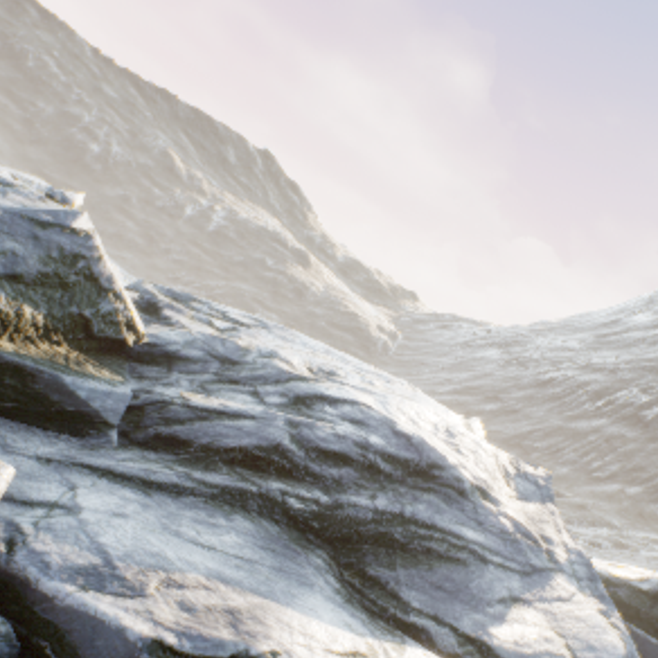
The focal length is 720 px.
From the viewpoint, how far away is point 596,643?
14.8m

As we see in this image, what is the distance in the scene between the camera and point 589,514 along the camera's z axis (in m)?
71.0

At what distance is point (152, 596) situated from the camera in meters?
10.1

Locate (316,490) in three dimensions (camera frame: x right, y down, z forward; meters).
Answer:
(-0.20, 3.49, 15.04)

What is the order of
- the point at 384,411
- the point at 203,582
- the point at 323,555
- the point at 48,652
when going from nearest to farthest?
the point at 48,652 → the point at 203,582 → the point at 323,555 → the point at 384,411

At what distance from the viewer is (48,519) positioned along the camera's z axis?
1116 cm

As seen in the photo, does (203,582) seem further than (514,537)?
No

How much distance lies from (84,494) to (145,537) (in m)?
1.38

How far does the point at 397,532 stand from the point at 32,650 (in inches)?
307

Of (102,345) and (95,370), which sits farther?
(102,345)

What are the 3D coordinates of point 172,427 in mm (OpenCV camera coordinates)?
(-3111, 2123, 15076)

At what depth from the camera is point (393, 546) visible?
49.8 ft

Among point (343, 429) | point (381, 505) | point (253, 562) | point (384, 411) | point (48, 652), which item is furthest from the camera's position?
point (384, 411)

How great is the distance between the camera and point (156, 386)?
1635 cm

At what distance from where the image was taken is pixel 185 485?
13.8 metres

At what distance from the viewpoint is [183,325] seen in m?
20.7

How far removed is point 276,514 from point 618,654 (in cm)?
830

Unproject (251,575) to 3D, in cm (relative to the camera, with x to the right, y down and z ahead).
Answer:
(-126, 422, 1195)

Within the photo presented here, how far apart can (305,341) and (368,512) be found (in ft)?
28.6

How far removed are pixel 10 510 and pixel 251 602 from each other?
150 inches

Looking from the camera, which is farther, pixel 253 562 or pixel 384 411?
pixel 384 411

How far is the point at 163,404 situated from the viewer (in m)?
15.6

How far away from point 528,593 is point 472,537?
1811 millimetres
